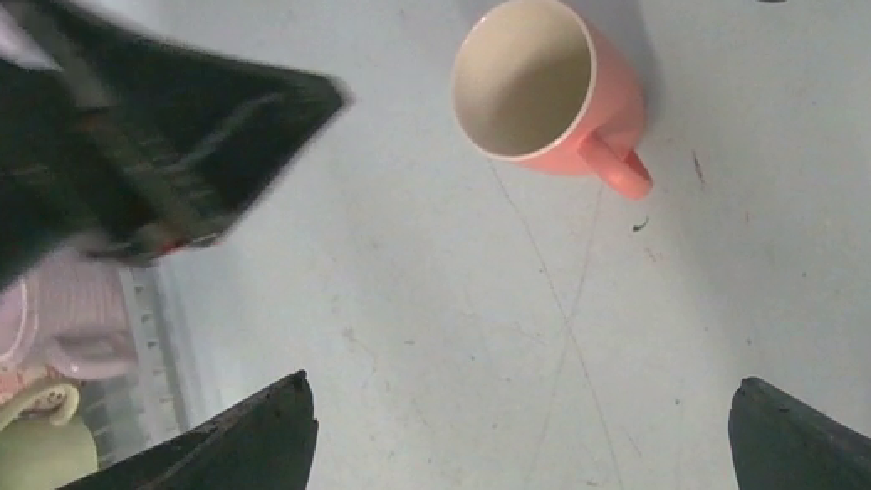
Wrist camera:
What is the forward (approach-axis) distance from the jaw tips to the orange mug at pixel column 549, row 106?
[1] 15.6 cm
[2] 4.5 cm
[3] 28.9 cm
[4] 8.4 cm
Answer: [3]
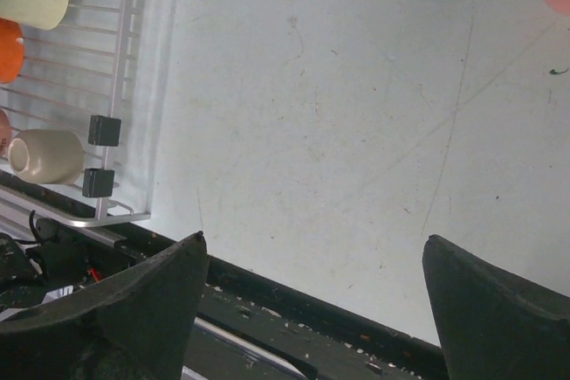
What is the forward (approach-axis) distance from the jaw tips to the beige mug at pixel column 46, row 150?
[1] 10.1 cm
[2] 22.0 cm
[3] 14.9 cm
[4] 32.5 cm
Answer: [2]
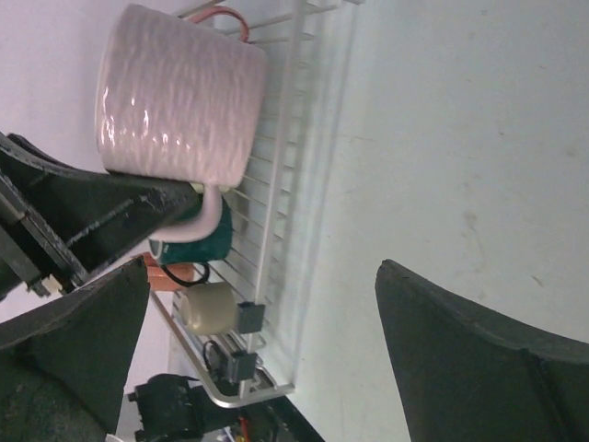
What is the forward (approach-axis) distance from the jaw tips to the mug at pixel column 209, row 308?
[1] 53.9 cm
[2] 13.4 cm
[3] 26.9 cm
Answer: [2]
